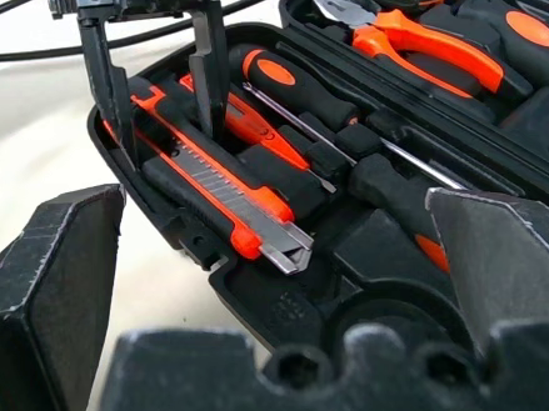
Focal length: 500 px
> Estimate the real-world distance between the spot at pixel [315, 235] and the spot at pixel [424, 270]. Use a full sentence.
The segment joining the spot at pixel [315, 235] and the spot at pixel [424, 270] has a length of 51 millimeters.
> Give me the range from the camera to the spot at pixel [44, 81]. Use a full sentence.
The distance between the lens and the spot at pixel [44, 81] is 336 millimeters.
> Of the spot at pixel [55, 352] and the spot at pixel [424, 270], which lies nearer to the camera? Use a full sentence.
For the spot at pixel [55, 352] versus the spot at pixel [424, 270], closer to the camera is the spot at pixel [55, 352].
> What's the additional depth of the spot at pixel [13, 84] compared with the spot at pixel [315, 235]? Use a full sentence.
Along the optical axis, the spot at pixel [13, 84] is offset behind the spot at pixel [315, 235] by 99 millimeters.
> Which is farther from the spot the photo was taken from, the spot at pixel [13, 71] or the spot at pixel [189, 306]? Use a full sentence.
As for the spot at pixel [13, 71] and the spot at pixel [189, 306], the farther away is the spot at pixel [13, 71].
